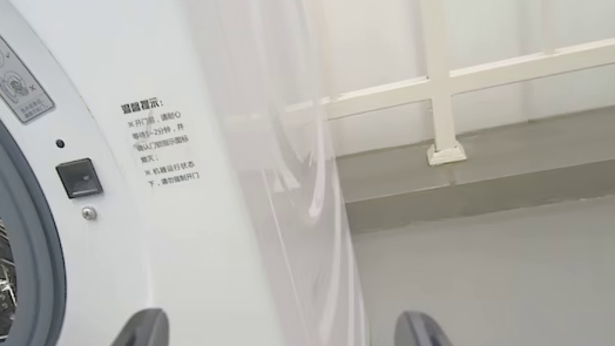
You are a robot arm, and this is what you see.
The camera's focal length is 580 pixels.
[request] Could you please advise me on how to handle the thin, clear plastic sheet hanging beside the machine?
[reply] Move it aside gently, without pulling hard, so that it doesn't tear or snag.
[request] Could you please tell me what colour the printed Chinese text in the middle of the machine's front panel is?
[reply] Black or dark grey
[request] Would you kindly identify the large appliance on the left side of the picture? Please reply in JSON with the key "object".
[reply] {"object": "washing machine"}
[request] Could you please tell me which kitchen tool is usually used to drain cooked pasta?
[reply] A colander
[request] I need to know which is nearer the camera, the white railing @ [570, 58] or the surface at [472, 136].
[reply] the white railing @ [570, 58]
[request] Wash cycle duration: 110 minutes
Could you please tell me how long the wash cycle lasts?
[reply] 110 minutes
